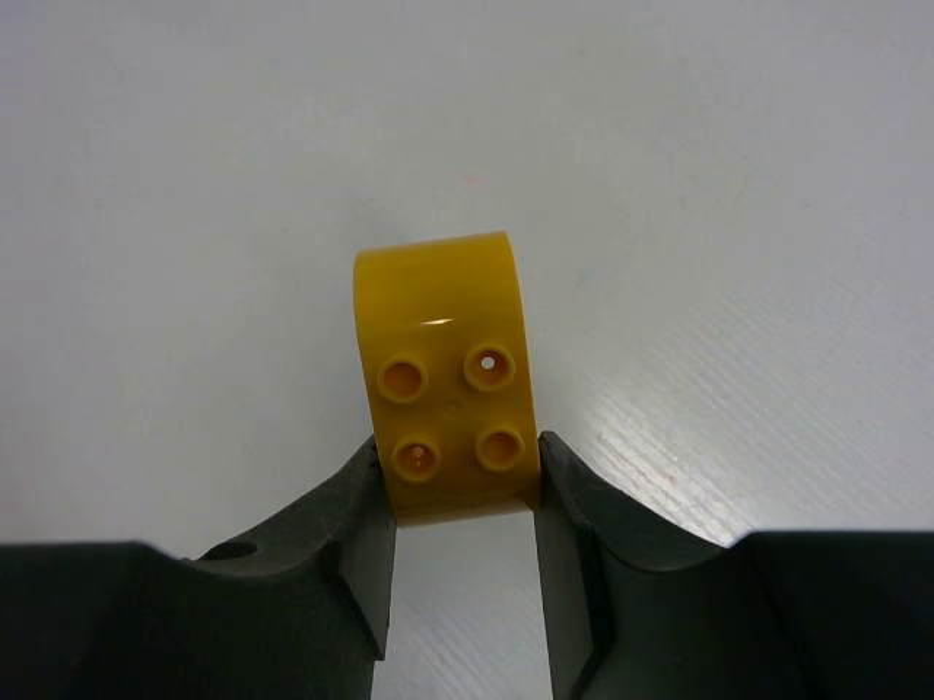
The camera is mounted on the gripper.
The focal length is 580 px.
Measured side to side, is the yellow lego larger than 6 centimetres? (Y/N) N
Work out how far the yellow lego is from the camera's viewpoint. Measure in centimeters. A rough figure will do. ~11 centimetres
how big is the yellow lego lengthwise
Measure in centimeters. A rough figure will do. ~6 centimetres
